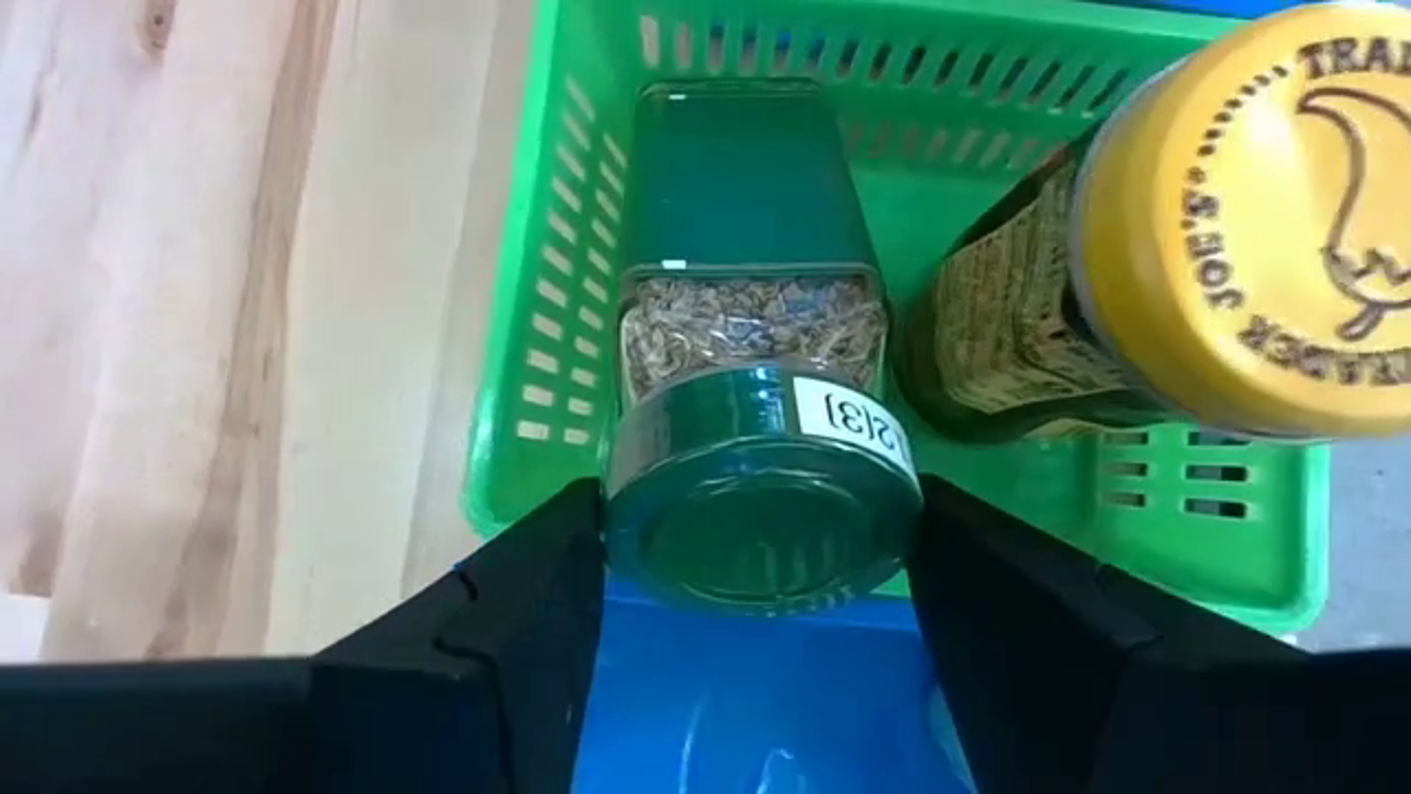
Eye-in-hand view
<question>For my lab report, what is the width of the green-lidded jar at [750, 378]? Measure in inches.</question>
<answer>Around 1.6 in, I'd say.</answer>
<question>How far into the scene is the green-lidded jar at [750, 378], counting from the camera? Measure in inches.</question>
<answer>I'd estimate 3.6 in.</answer>
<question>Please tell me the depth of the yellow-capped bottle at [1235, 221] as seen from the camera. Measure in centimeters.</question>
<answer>I'd estimate 7.8 cm.</answer>
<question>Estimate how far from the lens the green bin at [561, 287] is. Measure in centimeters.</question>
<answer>Close to 15.0 cm.</answer>
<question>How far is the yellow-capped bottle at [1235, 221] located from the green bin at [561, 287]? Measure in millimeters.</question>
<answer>114 mm</answer>
